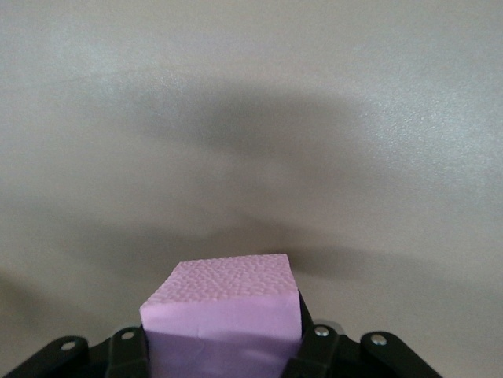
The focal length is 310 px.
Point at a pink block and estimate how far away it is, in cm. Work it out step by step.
Location: (222, 319)
Edge pixels: (142, 323), (300, 314)
Size in the image = sqrt((300 - 142)^2 + (323 - 314)^2) = 158 px
True size: about 6.0 cm
Distance = focal length * true size / size in the image = 310 * 6.0 / 158 = 11.8 cm
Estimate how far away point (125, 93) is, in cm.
21.4
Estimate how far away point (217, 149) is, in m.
0.205
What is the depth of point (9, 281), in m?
0.287
